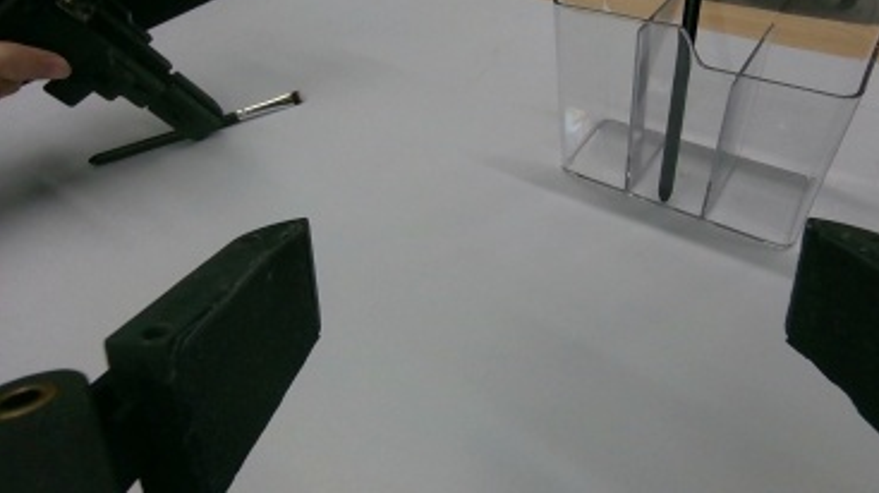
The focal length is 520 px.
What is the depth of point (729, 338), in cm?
21.6
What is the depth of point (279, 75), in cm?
42.3
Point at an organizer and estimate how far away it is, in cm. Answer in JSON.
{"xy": [779, 58], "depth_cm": 24.7}
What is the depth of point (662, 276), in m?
0.242
